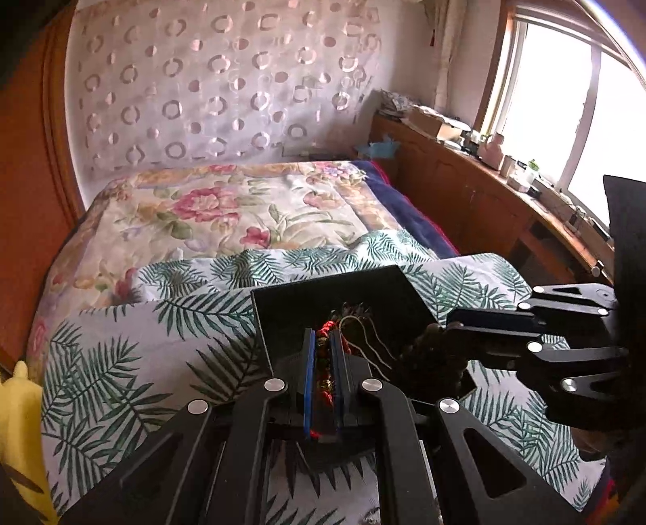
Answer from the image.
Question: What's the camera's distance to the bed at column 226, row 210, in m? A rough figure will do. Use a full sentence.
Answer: The bed at column 226, row 210 lies at roughly 0.82 meters from the camera.

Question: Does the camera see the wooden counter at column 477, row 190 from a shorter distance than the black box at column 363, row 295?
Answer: no

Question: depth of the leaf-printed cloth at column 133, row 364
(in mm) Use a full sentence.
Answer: The distance between the lens and the leaf-printed cloth at column 133, row 364 is 160 millimeters.

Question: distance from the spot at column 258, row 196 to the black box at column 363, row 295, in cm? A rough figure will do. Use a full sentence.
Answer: Measured in 3D, the distance from the spot at column 258, row 196 to the black box at column 363, row 295 is 82 centimeters.

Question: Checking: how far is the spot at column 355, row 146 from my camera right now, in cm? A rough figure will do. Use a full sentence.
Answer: From the lens, the spot at column 355, row 146 is about 182 centimeters away.

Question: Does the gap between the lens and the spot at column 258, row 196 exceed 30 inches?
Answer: yes

